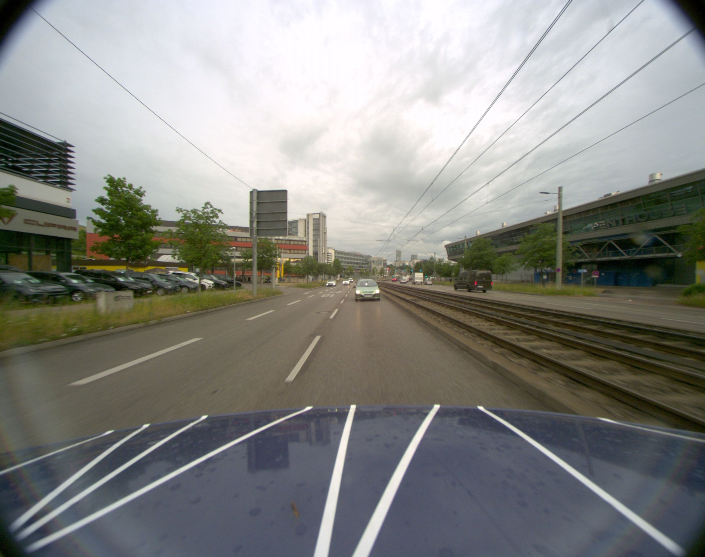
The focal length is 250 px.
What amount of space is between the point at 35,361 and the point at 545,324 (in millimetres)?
13713

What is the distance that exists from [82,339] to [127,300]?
3501mm

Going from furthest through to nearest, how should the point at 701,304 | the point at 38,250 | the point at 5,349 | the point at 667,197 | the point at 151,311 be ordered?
the point at 667,197
the point at 38,250
the point at 701,304
the point at 151,311
the point at 5,349

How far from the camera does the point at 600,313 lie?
11.5 meters

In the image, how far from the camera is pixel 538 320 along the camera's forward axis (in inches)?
336

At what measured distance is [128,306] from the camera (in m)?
10.1

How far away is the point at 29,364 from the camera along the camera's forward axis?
5.33m

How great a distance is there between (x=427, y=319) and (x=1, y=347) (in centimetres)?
1138

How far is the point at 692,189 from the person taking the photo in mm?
32277

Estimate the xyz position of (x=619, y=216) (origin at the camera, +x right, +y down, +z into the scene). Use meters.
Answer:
(44.00, -10.73, 40.97)

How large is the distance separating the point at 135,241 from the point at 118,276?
460cm

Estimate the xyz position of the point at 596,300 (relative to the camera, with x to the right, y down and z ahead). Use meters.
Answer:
(19.27, 1.50, 19.65)

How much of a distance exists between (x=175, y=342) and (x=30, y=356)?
278cm

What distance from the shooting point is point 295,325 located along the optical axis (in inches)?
360

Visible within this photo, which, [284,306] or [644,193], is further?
[644,193]

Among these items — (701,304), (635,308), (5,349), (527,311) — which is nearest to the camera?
(5,349)

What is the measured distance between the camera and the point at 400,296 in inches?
831

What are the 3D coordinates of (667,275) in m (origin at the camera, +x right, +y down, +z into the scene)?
(48.01, -0.85, 37.92)

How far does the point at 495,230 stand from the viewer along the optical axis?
72340 mm

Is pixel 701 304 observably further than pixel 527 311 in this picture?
Yes

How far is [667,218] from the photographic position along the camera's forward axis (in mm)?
35280

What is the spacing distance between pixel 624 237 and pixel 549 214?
55.7 feet

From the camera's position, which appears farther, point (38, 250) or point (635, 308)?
point (38, 250)
